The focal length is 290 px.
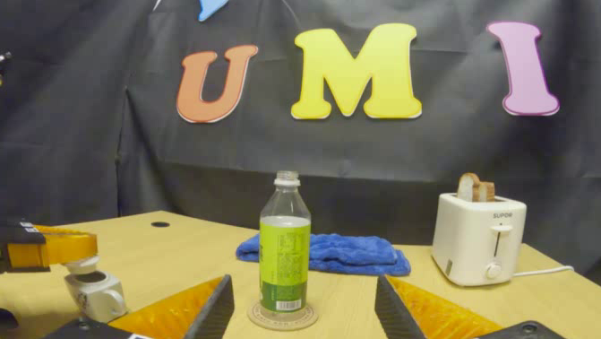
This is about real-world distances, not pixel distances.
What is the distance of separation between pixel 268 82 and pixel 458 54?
553mm

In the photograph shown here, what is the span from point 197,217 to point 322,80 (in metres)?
0.63

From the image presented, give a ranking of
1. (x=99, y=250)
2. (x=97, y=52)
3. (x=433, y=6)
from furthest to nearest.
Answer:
(x=97, y=52), (x=433, y=6), (x=99, y=250)

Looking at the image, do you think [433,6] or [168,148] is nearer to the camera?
[433,6]

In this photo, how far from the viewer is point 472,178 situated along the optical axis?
1.528 feet

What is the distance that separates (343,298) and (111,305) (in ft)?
1.05

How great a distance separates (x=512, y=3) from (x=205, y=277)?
43.92 inches

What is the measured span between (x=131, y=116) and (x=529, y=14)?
1.51 meters

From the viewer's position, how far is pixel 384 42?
69.7 cm

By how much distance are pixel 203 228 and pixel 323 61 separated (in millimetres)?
647

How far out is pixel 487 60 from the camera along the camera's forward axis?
0.57 meters

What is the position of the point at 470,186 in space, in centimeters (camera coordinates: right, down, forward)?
(31.6, 4.0, 46.5)

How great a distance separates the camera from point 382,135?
0.68 meters

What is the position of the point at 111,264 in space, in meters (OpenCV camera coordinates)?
(-0.361, 0.209, 0.432)

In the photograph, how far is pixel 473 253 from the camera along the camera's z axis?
1.227 feet

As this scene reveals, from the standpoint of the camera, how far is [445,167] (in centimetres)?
61.7

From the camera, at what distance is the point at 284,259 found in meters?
0.30

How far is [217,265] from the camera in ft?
1.66

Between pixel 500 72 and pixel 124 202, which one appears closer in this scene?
pixel 500 72

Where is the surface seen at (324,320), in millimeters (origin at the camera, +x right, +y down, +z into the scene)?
(30, 222, 323)

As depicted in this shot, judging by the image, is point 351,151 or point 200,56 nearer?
point 351,151

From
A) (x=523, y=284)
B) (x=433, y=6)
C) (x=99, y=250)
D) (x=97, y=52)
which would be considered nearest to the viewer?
(x=523, y=284)

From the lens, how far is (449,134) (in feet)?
2.02
